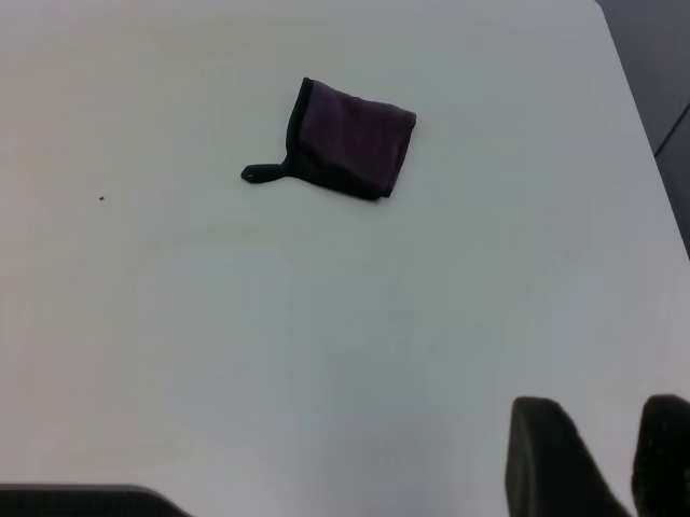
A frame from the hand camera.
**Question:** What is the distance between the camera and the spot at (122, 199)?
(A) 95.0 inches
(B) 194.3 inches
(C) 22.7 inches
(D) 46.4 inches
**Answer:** C

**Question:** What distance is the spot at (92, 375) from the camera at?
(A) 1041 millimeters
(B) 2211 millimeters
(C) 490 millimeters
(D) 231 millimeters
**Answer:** C

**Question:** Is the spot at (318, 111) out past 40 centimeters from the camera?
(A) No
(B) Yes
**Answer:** B

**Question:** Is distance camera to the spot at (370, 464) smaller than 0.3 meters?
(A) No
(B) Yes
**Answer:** A

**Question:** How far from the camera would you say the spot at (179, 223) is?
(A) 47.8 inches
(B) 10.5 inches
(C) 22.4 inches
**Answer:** C

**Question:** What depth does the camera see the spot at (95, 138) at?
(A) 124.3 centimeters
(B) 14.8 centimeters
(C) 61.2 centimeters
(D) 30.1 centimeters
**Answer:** C

